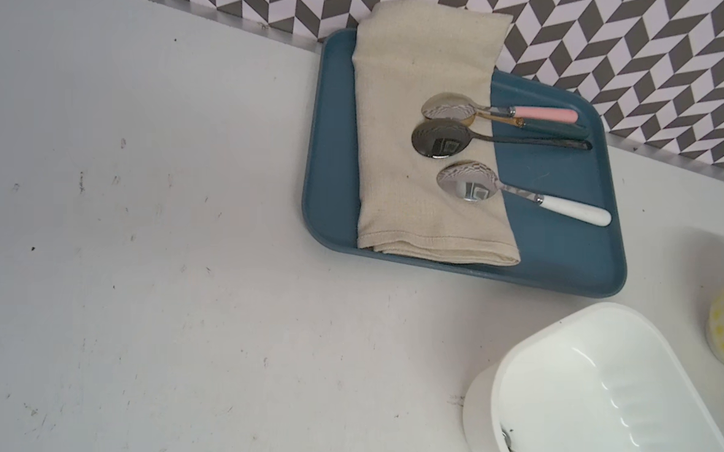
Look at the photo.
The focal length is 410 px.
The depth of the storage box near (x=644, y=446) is 0.342 m.
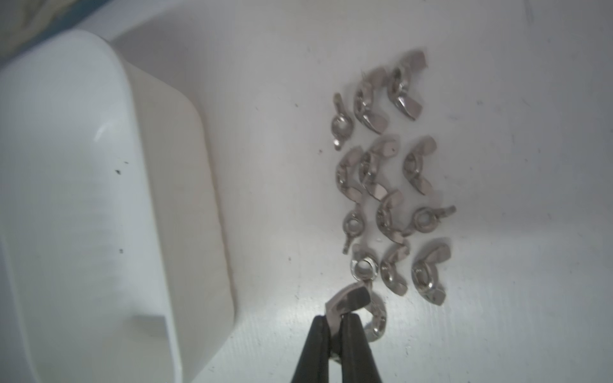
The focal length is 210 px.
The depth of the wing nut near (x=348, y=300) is 0.098 m.
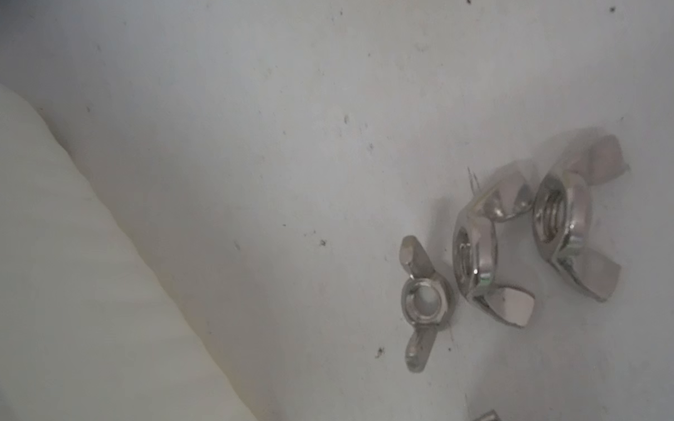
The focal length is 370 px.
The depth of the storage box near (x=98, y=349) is 0.106 m.
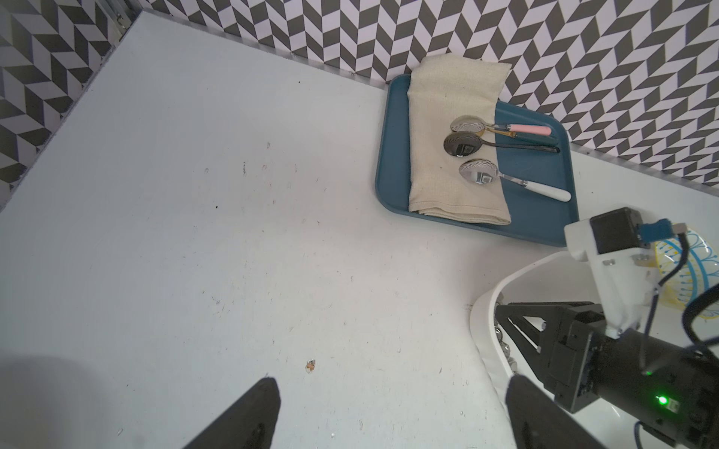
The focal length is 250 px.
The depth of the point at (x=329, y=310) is 0.290 m.
